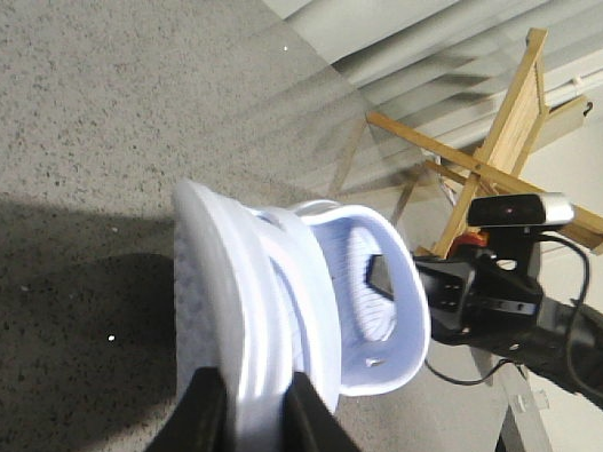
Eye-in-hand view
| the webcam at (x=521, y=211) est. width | 2.5 centimetres |
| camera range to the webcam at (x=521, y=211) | 41.8 centimetres |
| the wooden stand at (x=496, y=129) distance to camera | 82.3 centimetres |
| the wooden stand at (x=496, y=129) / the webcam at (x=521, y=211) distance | 45.8 centimetres |
